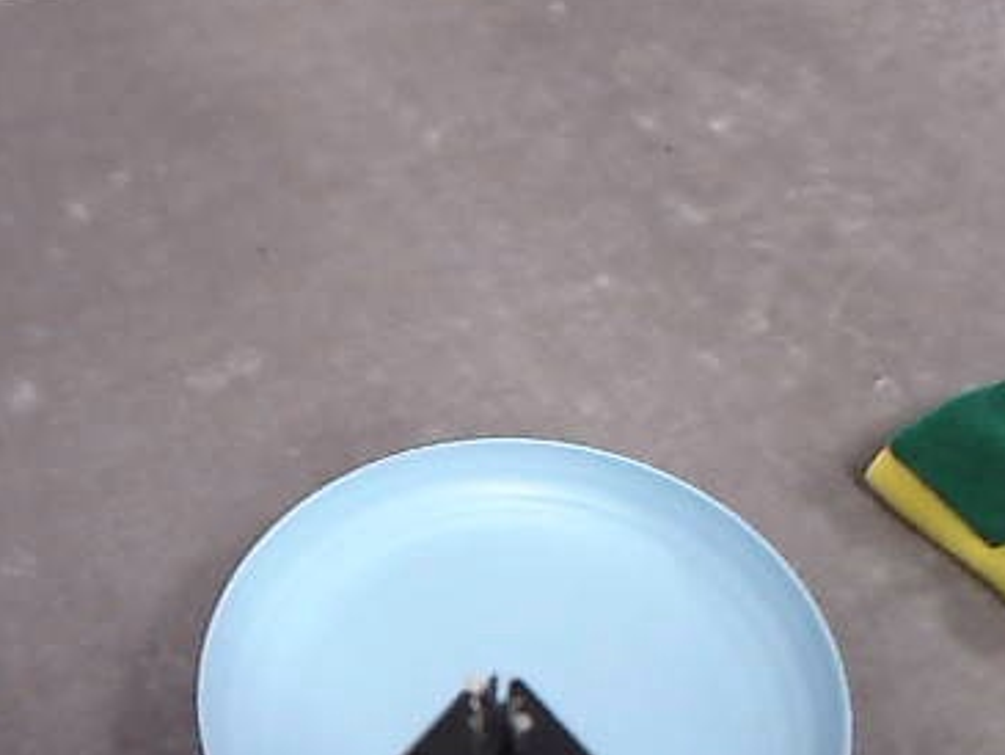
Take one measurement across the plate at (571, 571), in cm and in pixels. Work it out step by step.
Physical span ≈ 20.5 cm
Opposite edges: (204, 643), (846, 686)
Apparent span = √((846 − 204)² + (686 − 643)²) = 643 px
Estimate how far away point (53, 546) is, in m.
0.444
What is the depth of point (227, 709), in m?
0.383
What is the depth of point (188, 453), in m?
0.481
